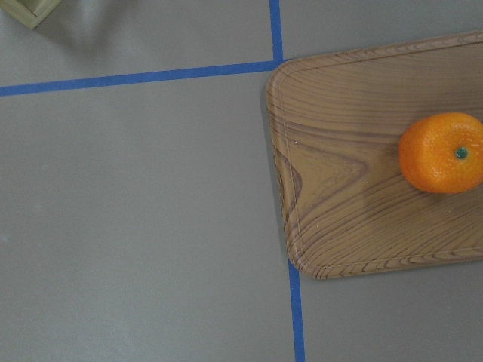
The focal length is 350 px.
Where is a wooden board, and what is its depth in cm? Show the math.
Location: (343, 107)
Endpoints: (372, 48), (400, 268)
Apparent size = √((400 − 372)² + (268 − 48)²) = 222 px
True size ≈ 21.4 cm
Distance = focal length × true size / apparent size = 350 × 21.4 / 222 = 33.7 cm
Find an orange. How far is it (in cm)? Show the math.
Location: (441, 146)
Endpoints: (441, 114), (441, 192)
Apparent size = 192 − 114 = 78 px
True size ≈ 6.7 cm
Distance = focal length × true size / apparent size = 350 × 6.7 / 78 = 30.1 cm
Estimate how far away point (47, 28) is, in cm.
37.1
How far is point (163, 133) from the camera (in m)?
0.36
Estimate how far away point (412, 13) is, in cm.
34.7
